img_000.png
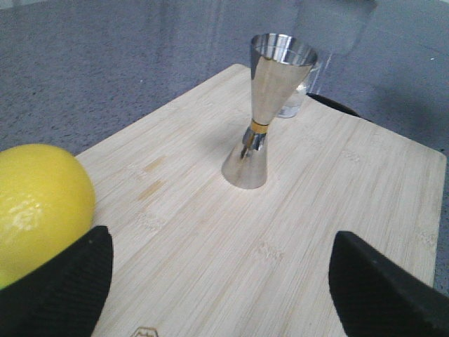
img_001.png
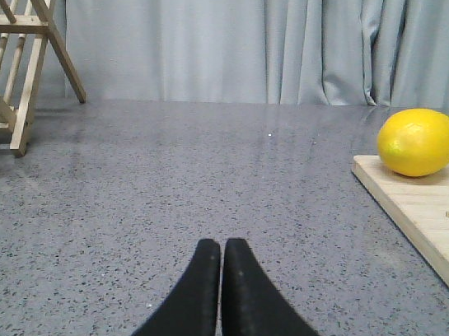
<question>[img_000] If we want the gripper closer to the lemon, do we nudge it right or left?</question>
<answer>left</answer>
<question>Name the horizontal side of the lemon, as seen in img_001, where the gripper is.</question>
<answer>left</answer>
